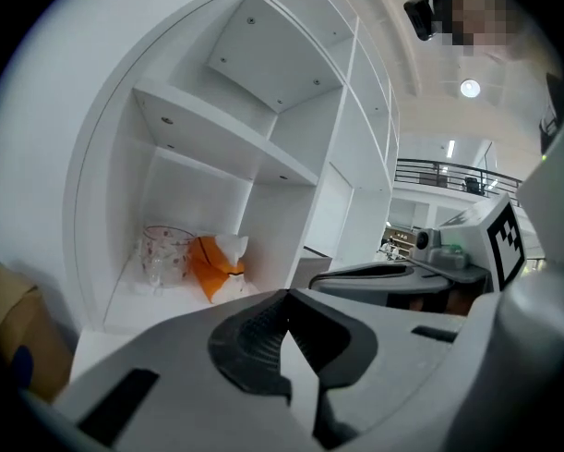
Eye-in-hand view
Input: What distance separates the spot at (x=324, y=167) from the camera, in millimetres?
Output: 218 mm
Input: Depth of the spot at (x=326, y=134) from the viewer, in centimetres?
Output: 21.9 cm
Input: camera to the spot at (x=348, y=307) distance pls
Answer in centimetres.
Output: 7.0 cm
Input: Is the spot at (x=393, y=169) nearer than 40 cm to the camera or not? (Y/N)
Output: N
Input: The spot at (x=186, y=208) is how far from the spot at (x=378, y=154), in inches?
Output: 24.9 in
